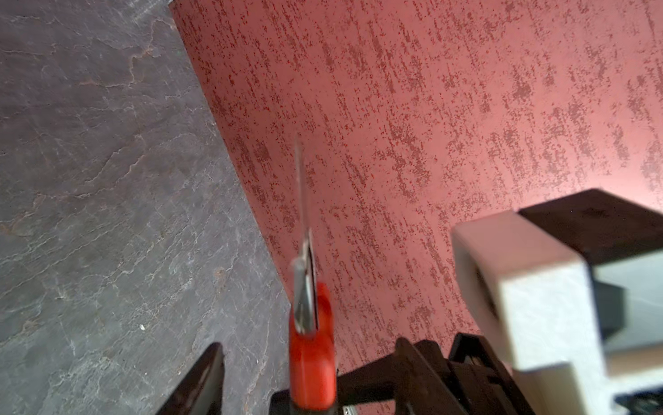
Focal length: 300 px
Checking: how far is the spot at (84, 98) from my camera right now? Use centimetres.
~30 centimetres
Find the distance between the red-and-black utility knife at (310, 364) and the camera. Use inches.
~3 inches
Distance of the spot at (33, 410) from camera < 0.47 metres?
Yes
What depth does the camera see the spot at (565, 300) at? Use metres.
~0.08 metres
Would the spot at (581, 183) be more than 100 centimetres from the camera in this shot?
No
